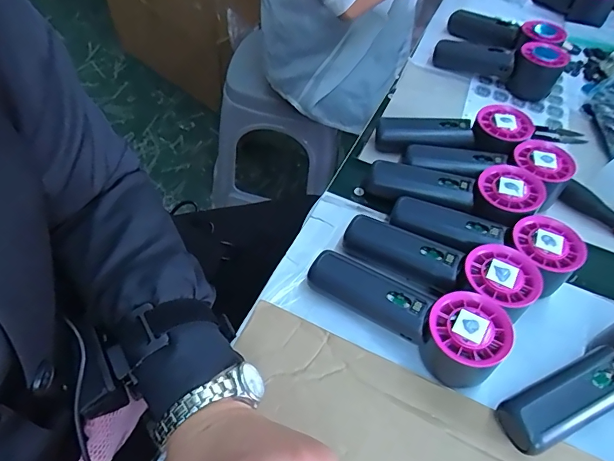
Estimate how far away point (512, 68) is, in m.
0.540
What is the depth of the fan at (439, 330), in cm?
33.7
